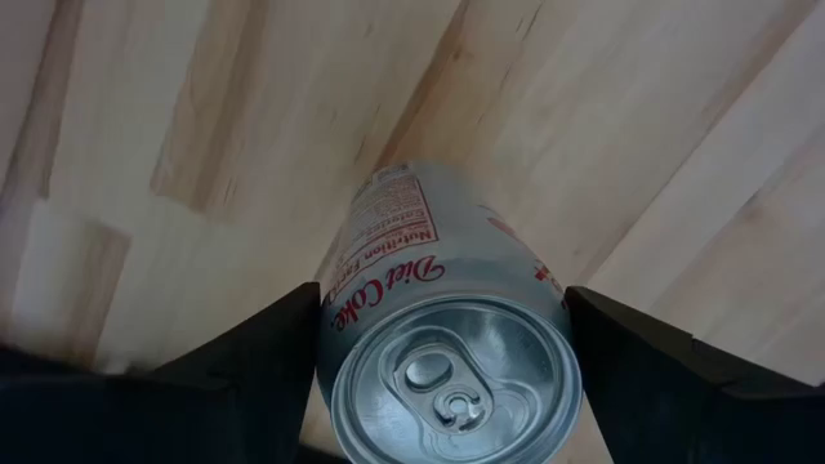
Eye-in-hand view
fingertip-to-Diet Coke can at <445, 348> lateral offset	left by 0.4 centimetres
